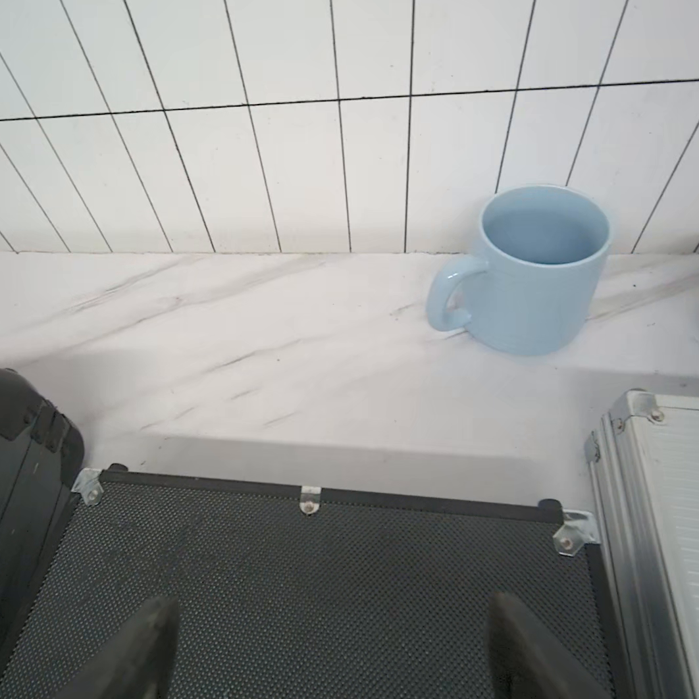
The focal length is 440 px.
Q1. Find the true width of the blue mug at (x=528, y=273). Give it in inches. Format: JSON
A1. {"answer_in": 3.6}

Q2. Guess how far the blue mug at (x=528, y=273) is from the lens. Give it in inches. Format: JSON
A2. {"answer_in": 12.0}

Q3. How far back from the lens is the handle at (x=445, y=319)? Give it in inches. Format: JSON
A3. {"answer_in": 14.1}

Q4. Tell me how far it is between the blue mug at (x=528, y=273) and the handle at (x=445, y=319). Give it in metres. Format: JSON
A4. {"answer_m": 0.073}

